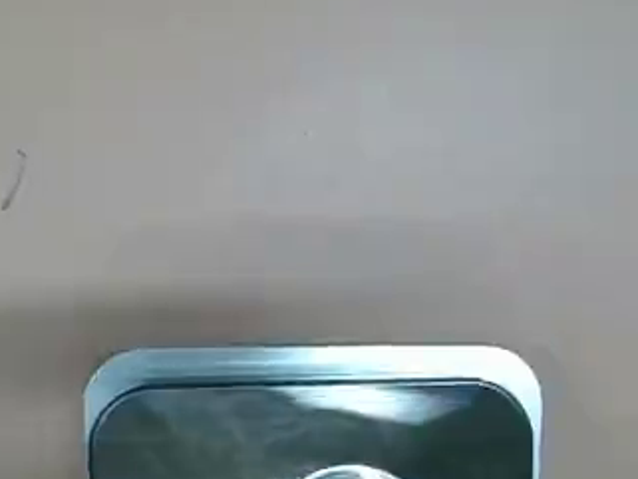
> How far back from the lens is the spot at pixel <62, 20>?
0.255 m
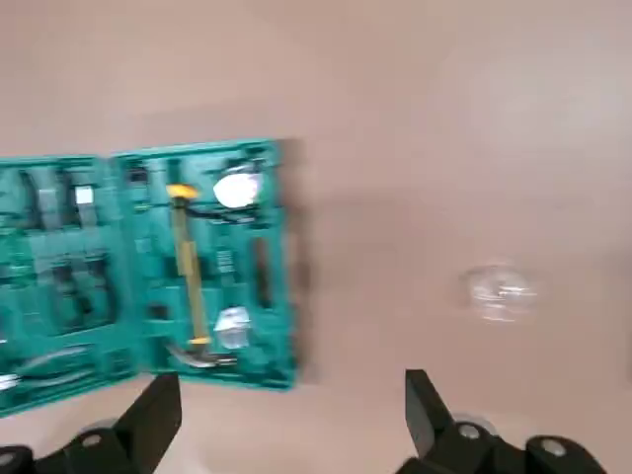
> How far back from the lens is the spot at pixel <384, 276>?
0.510 m
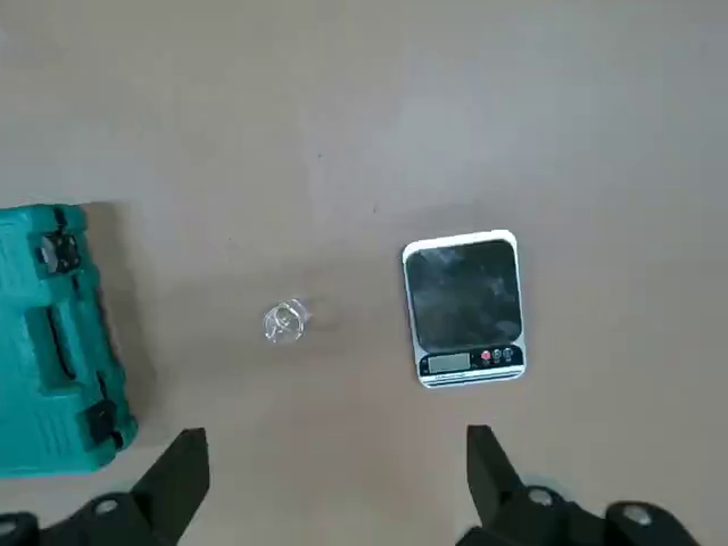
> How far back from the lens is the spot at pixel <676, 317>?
0.590 m
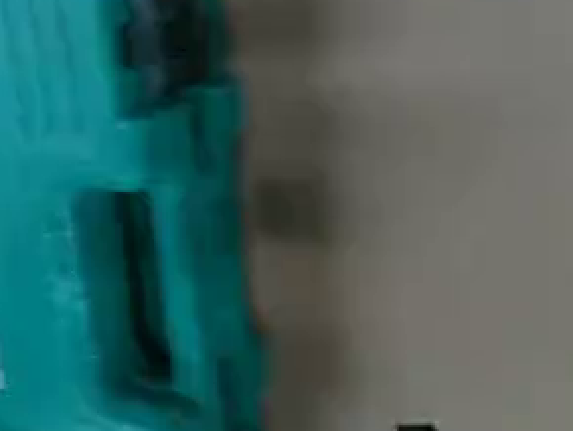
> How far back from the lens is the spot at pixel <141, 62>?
0.311 m
